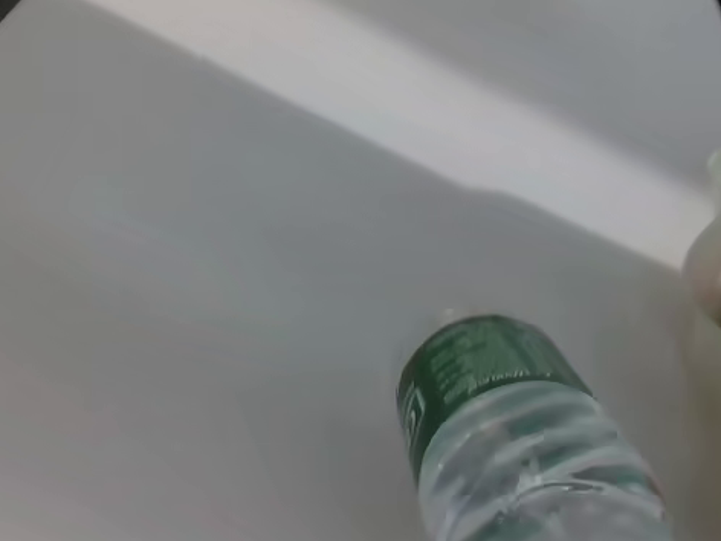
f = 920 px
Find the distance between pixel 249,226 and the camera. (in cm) Around 35.1 centimeters.
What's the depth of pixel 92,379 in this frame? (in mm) Around 302 millimeters.
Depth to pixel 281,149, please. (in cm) Around 37.5 centimeters.
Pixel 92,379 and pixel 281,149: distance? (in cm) Around 12.3 centimeters.
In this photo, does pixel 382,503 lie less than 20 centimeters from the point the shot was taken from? No.
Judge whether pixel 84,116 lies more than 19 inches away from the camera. No.
